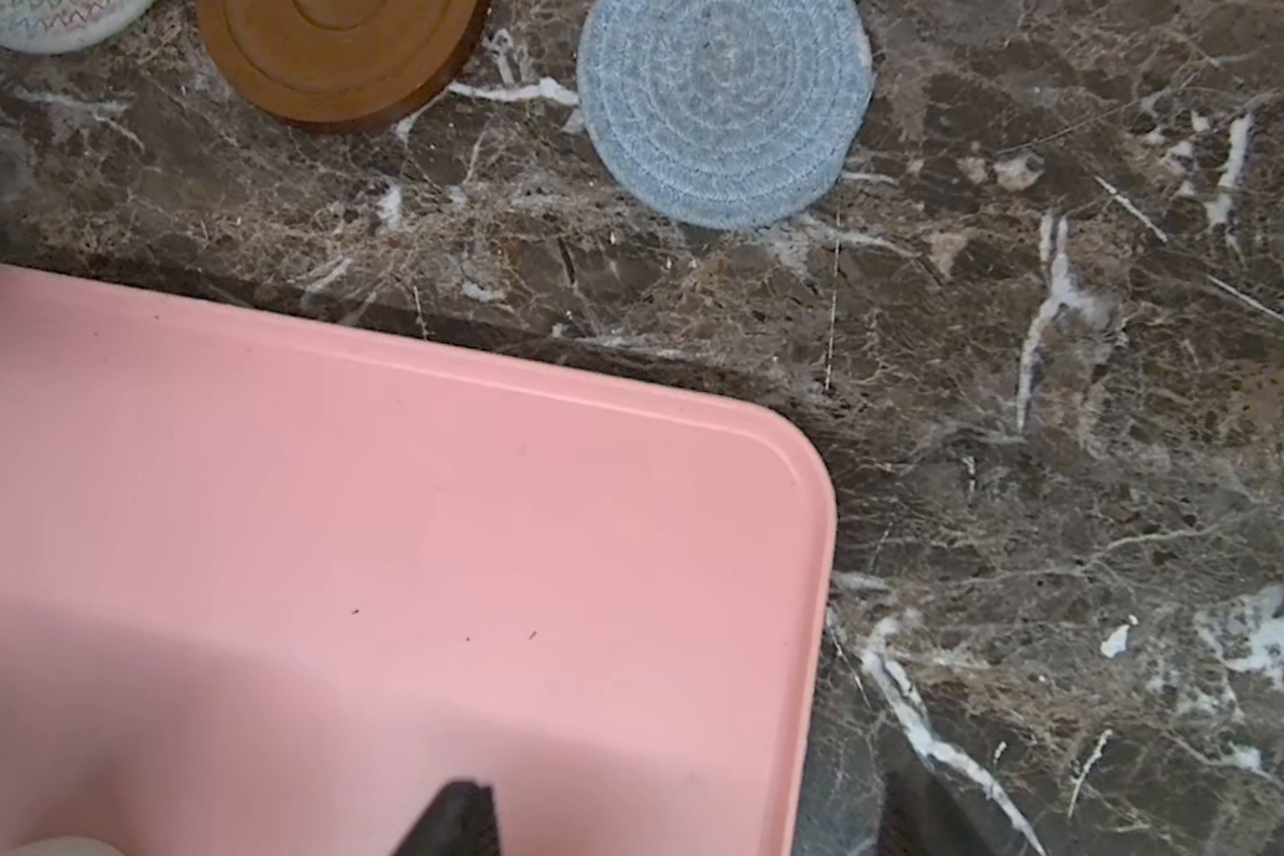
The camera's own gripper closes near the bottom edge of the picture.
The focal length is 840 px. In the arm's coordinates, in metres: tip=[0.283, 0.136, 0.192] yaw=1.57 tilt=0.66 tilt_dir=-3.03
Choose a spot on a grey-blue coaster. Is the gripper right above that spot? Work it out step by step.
Grey-blue coaster: at (728, 72)
Going straight down, the gripper lands at: (734, 622)
Gap right in the image ≈ 0.002 m
Gap up in the image ≈ 0.176 m
Image right, in the arm's axes = (cos(yaw), sin(yaw)) = (cos(1.57), sin(1.57)) = (0.001, 1.000)
Image up, in the arm's axes = (-sin(yaw), cos(yaw)) = (-1.000, 0.001)
Move = gap right · image right + gap up · image up = 0.002 · (0.001, 1.000) + 0.176 · (-1.000, 0.001) = (-0.176, 0.002) m
New position = tip + move = (0.283, 0.136) + (-0.176, 0.002) = (0.107, 0.138) m
Length of the move = √((-0.176)² + 0.002²) = 0.176 m
Lined up (within 0.02 m)? 0.176 ≥ 0.02, so no
